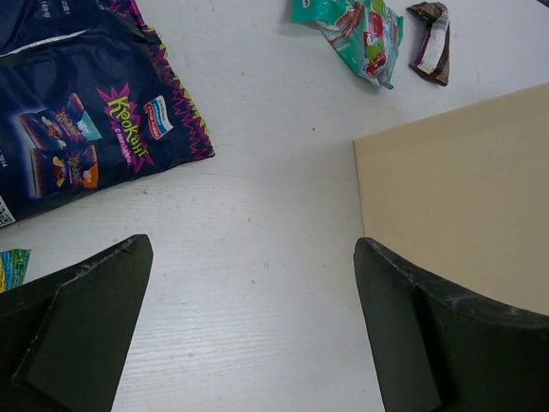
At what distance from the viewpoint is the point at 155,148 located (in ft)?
0.882

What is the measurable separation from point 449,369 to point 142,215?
0.258 m

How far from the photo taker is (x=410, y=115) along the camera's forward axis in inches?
18.41

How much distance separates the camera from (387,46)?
1.348 feet

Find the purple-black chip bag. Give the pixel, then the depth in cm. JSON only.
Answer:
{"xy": [72, 114], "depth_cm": 22.8}

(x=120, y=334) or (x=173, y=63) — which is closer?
(x=120, y=334)

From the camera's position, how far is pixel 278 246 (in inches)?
13.83

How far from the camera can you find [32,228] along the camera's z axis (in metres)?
0.250

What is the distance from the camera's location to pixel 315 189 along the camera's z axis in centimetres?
38.0

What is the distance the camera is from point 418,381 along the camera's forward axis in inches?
3.49

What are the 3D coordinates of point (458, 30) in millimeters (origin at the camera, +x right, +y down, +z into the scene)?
(269, -256, 544)

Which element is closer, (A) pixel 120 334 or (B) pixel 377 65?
(A) pixel 120 334

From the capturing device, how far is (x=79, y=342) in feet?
0.309

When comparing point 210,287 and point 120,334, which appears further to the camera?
point 210,287

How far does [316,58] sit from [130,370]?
343mm

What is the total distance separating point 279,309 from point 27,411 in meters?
0.280

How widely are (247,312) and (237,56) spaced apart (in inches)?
9.28

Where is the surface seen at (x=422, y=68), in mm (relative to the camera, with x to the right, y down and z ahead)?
(186, -173, 471)
